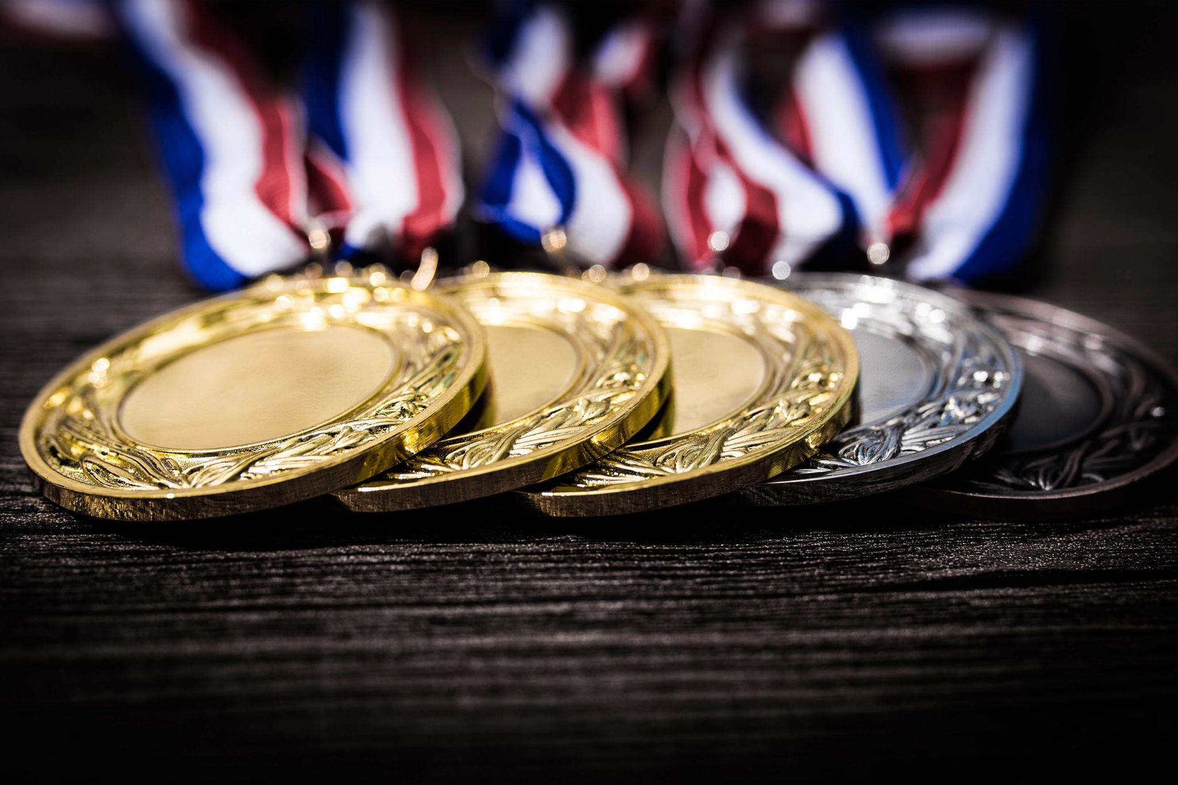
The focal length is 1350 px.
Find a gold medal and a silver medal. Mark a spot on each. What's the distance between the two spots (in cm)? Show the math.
Gold medal: pixel (253, 400), depth ≈ 20.4 cm
Silver medal: pixel (902, 390), depth ≈ 20.8 cm
Gap in the image plane ≈ 9.9 cm
Depth gap = 20.8 − 20.4 = 0.4 cm
Straight-line distance = √(gap in the image plane² + depth gap²) = √(9.9² + 0.4²) = 9.9 cm
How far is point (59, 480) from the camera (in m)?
0.189
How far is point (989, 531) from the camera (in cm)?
19.1
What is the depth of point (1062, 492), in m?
0.191
